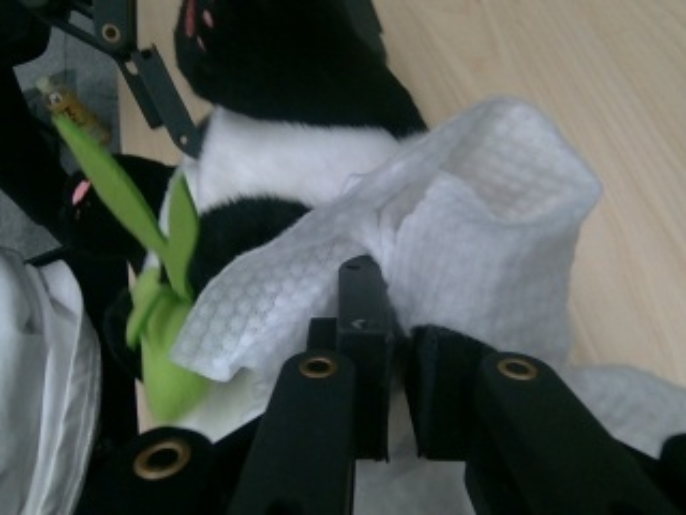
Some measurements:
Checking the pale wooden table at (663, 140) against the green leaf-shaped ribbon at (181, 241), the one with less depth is the green leaf-shaped ribbon.
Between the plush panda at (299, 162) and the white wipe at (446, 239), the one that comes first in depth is the white wipe.
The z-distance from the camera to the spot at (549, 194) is 112 millimetres.
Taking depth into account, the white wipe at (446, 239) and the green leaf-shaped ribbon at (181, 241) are 67 millimetres apart.
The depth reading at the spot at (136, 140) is 314 millimetres.
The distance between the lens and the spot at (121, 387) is 347 millimetres.
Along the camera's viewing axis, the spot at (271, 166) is 148 millimetres out.
